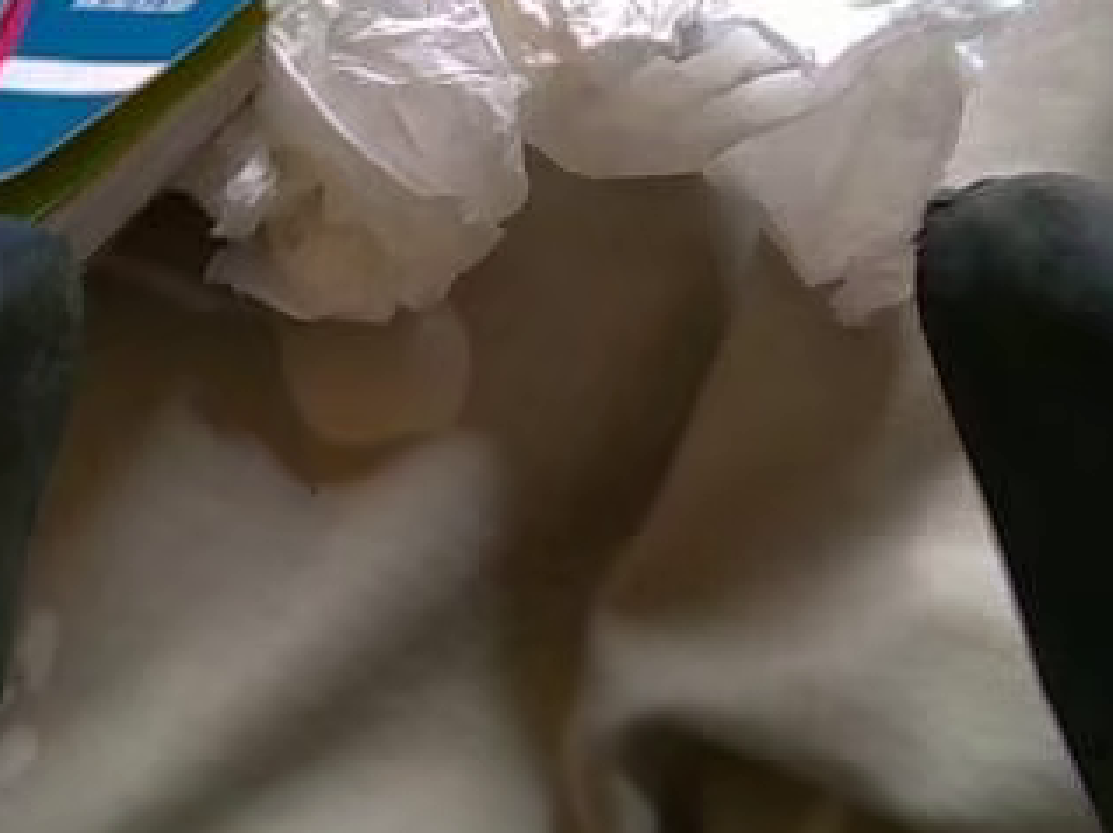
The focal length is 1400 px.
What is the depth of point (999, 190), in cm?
9.3
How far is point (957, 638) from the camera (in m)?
0.132
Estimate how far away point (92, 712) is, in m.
0.146
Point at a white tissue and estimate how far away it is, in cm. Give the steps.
Location: (624, 12)
Edges: (268, 60), (979, 64)
Apparent span = sqrt((979 - 268)^2 + (64 - 60)^2) = 711 px
True span: about 7.2 cm
Depth = focal length * true span / apparent span = 1400 * 7.2 / 711 = 14.2 cm
